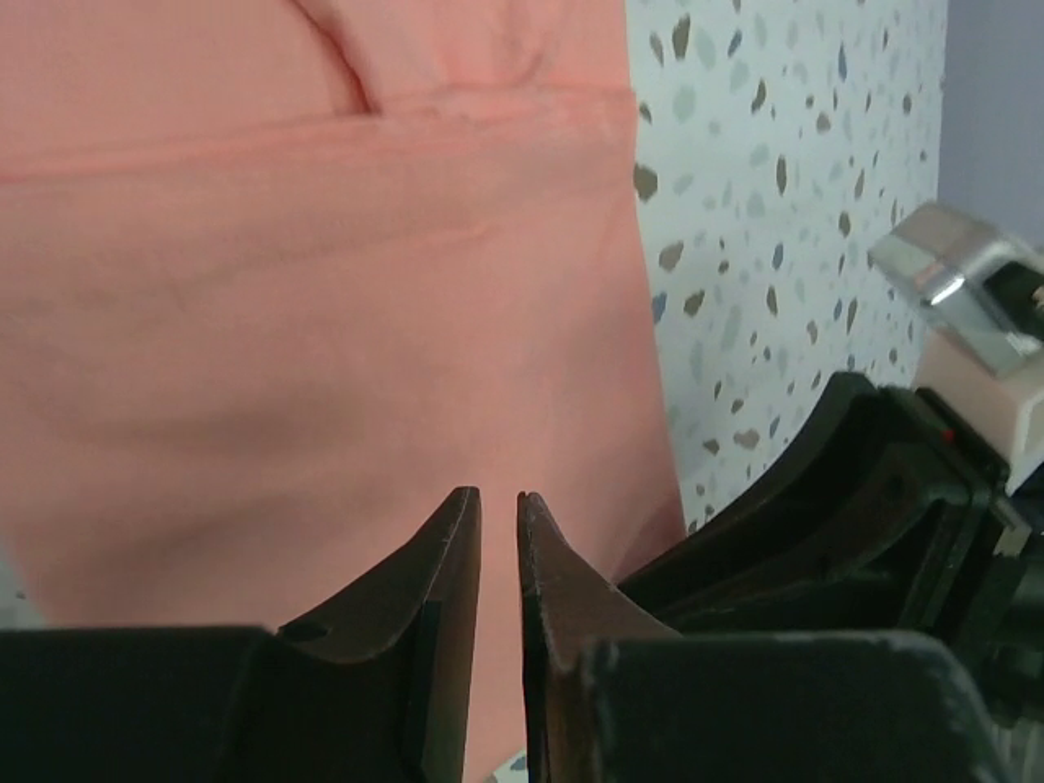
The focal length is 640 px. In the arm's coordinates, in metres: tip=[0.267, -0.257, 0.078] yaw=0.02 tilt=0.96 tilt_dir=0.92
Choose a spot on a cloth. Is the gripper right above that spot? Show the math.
Cloth: at (323, 286)
Spot straight below the gripper: (358, 451)
Error right in the picture ≈ -0.010 m
Error up in the picture ≈ 0.050 m
Picture right, in the arm's axes = (cos(yaw), sin(yaw)) = (cos(0.02), sin(0.02)) = (1.000, 0.020)
Picture up, in the arm's axes = (-sin(yaw), cos(yaw)) = (-0.020, 1.000)
Move = error right × picture right + error up × picture up = -0.010 × (1.000, 0.020) + 0.050 × (-0.020, 1.000) = (-0.011, 0.050) m
Goal = tip + move = (0.267, -0.257) + (-0.011, 0.050) = (0.256, -0.207) m
Distance to move = √((-0.011)² + 0.050²) = 0.051 m
Lined up (within 0.02 m)? 0.051 ≥ 0.02, so no
